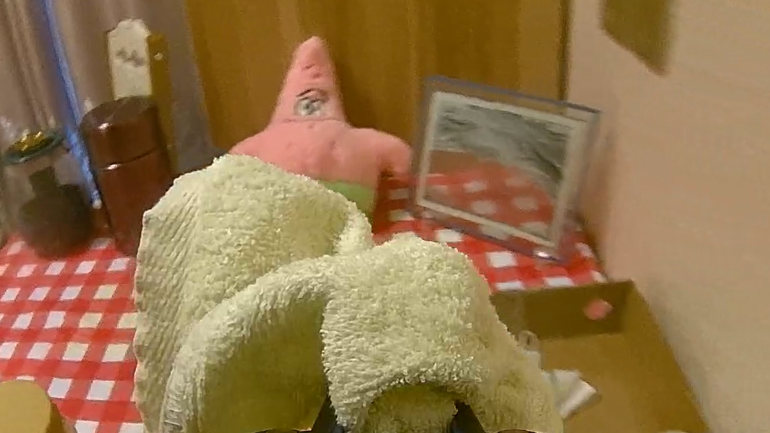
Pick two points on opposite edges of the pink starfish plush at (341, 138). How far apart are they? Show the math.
True size ≈ 18.7 cm
Opposite edges: (278, 97), (399, 176)
Size in pixels = √((399 - 278)² + (176 - 97)²) = 145 px
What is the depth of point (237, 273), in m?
0.130
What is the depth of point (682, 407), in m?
0.399
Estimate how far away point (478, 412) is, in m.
0.113
